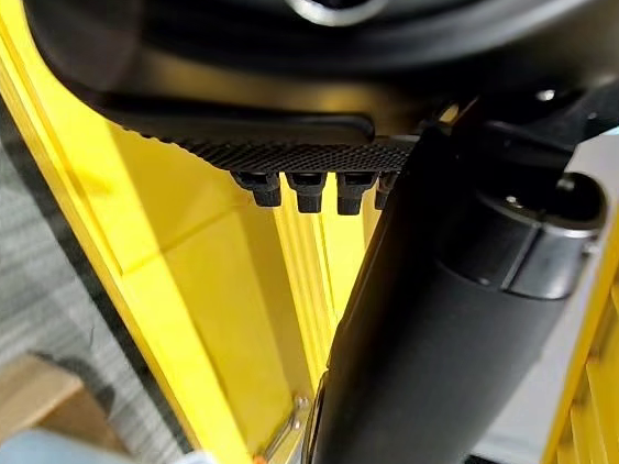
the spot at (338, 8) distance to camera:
4.4 cm
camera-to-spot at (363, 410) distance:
7.1 cm
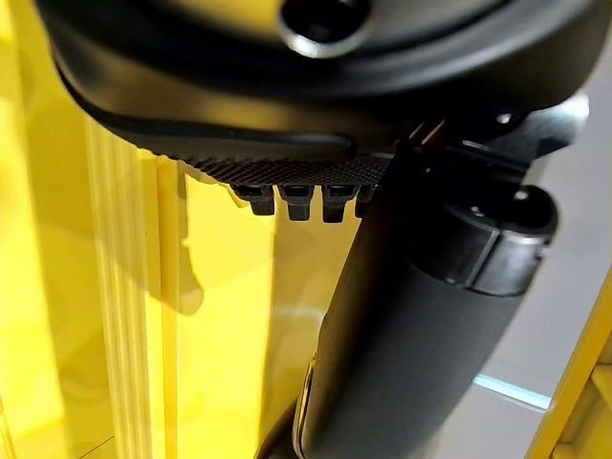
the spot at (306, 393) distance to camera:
9.0 cm
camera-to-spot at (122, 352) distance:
17.4 cm
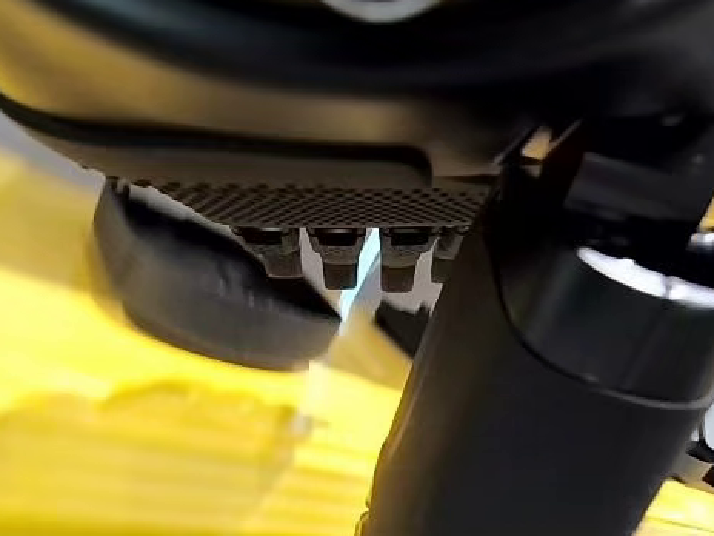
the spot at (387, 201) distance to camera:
8.8 cm
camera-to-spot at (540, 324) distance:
5.9 cm
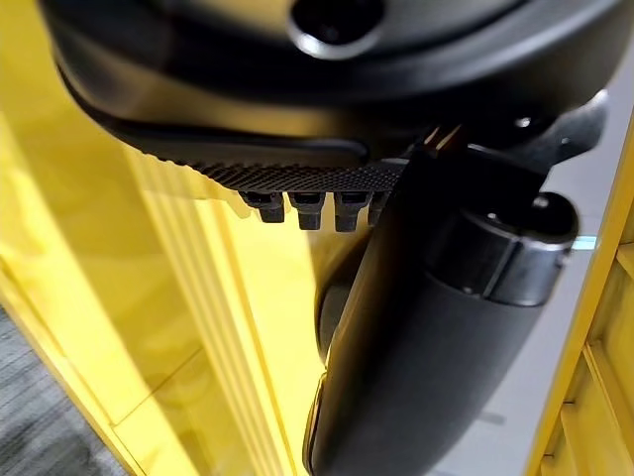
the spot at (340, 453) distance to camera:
8.8 cm
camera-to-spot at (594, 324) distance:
50.2 cm
